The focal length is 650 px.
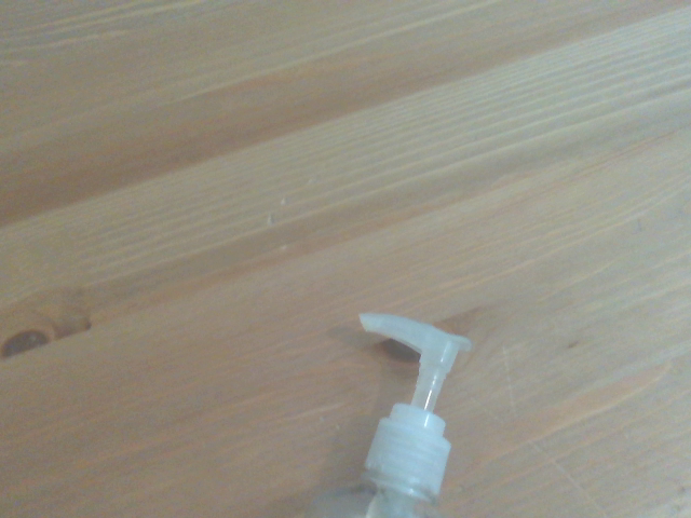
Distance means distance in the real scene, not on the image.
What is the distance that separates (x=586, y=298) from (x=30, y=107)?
268 millimetres

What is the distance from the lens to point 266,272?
0.28 meters

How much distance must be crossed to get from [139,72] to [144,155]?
4.7 cm

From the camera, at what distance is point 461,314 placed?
0.882 feet

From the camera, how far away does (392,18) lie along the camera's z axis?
1.080 feet

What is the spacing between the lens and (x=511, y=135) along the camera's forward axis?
30.1 centimetres

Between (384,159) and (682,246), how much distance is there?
0.13 metres

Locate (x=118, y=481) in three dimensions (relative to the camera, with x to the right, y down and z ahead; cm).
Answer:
(-8.4, 8.1, 24.7)

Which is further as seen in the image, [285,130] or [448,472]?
[285,130]

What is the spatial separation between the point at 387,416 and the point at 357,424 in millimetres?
12

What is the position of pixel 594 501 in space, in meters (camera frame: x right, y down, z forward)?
(0.093, 0.087, 0.243)

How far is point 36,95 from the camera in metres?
0.32

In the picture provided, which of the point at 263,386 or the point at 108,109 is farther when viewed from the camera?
the point at 108,109

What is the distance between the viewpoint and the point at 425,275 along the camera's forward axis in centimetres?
27.5

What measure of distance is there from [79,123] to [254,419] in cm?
16.5

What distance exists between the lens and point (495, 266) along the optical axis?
0.28m

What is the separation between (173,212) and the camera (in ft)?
0.96

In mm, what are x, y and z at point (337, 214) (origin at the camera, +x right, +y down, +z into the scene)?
(-2, -23, 287)

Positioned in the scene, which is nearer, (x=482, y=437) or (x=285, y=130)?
(x=482, y=437)

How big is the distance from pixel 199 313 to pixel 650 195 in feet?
0.66

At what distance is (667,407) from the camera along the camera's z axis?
0.26m
